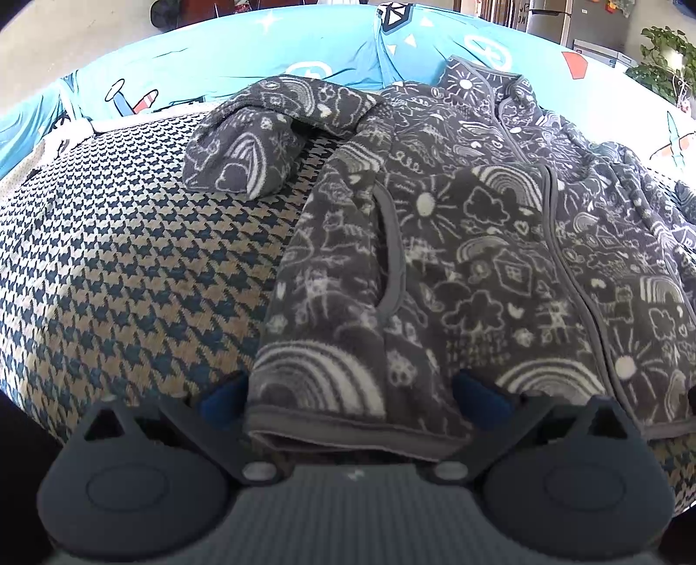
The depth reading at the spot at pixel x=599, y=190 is 0.259 m.
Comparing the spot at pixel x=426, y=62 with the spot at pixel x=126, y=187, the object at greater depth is the spot at pixel x=426, y=62.
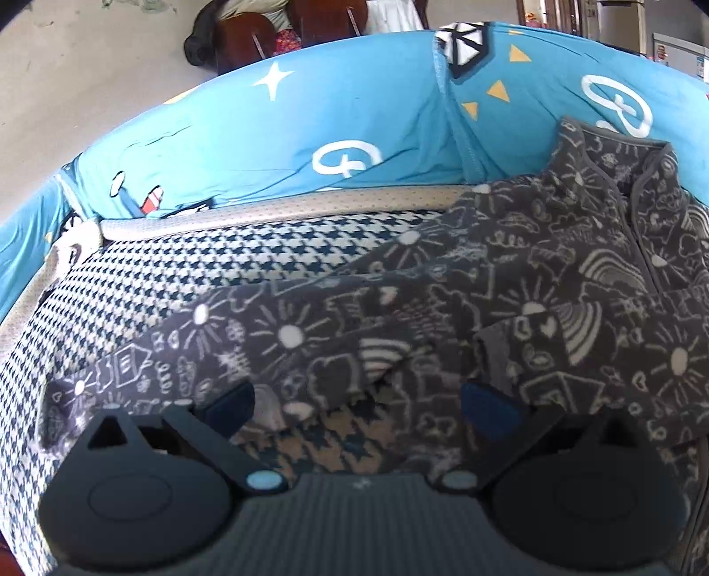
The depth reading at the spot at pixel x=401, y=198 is 0.299 m.
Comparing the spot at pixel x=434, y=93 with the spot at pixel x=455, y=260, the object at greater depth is the spot at pixel x=434, y=93.
